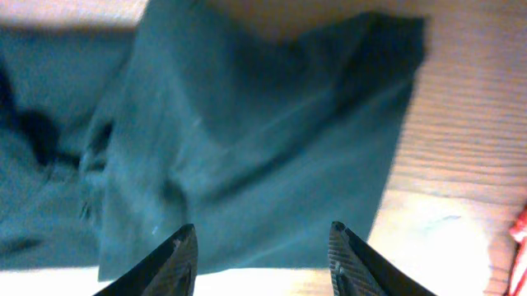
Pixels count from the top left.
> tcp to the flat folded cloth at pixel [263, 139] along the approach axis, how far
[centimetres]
Around 9.0 cm.
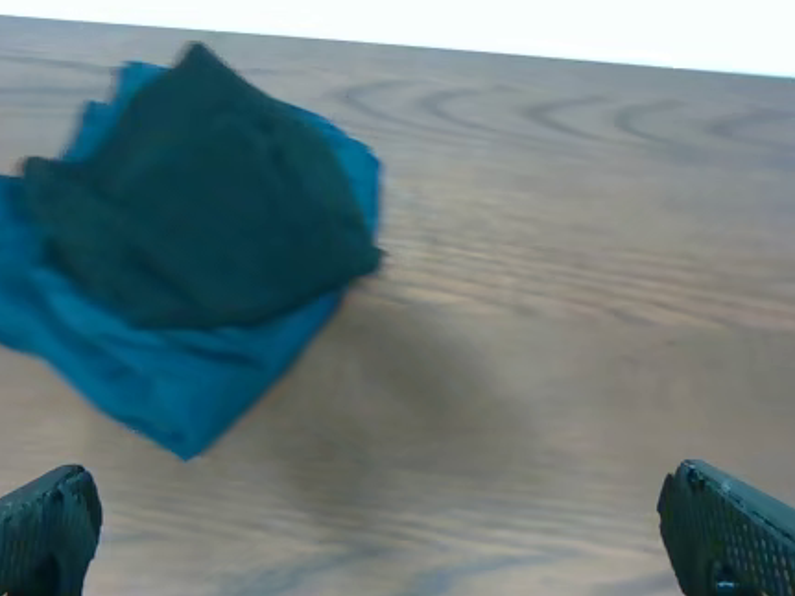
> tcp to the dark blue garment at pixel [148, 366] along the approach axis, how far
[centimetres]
Around 24.1 cm.
